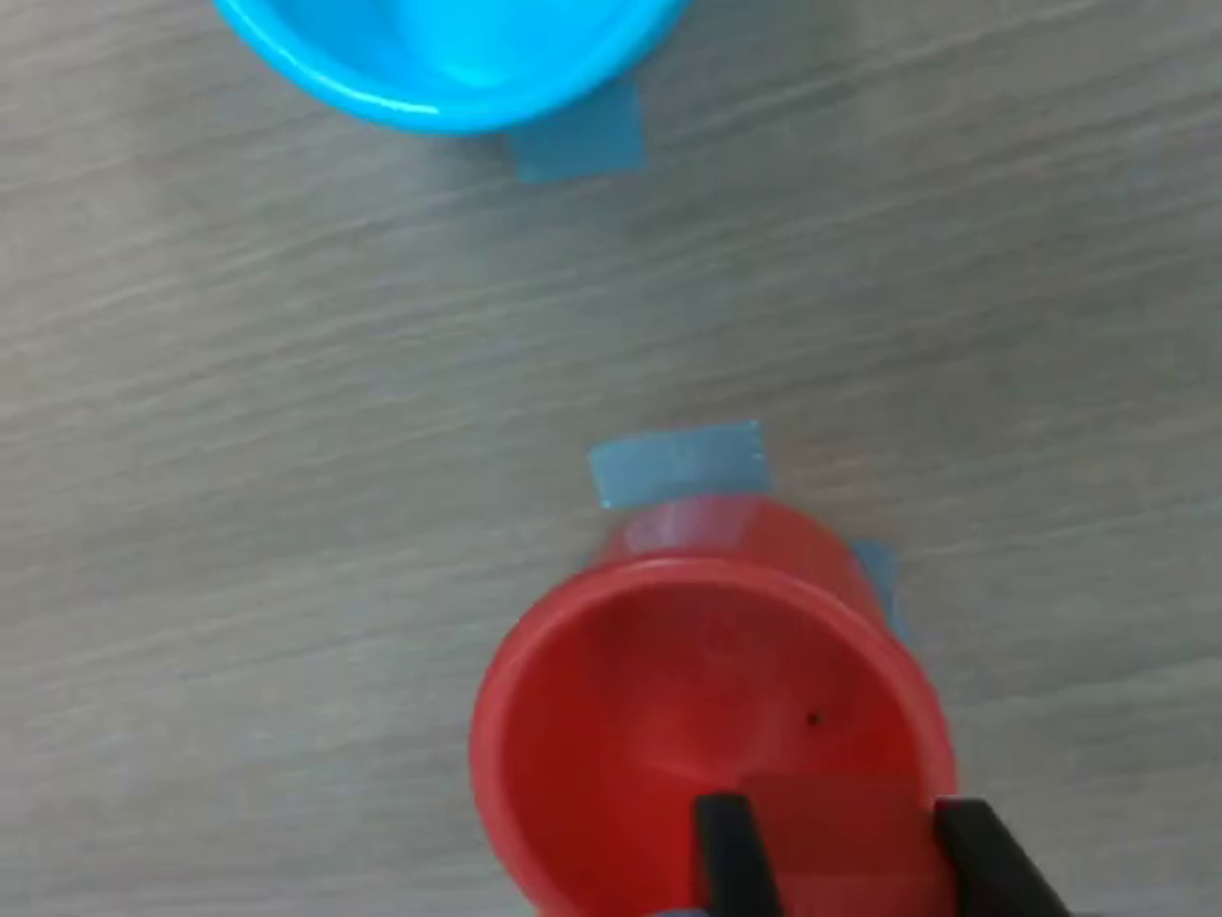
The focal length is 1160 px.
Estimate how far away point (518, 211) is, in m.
0.282
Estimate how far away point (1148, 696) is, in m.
0.288
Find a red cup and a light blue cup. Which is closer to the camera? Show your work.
Red cup: at (722, 654), depth ≈ 29.5 cm
Light blue cup: at (417, 65), depth ≈ 26.5 cm
Compare the depths: 26.5 < 29.5
Closer to the camera: light blue cup
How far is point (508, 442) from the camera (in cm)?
29.7
